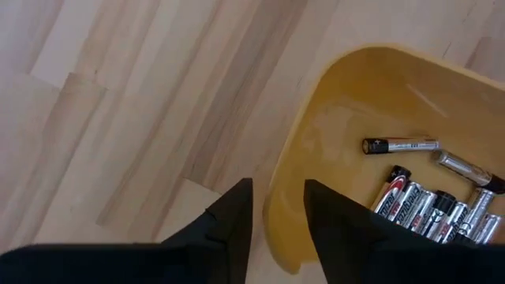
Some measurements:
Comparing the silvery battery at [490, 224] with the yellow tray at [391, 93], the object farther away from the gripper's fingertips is the silvery battery.
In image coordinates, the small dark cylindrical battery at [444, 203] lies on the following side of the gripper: right.
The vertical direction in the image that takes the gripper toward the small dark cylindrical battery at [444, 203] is down.
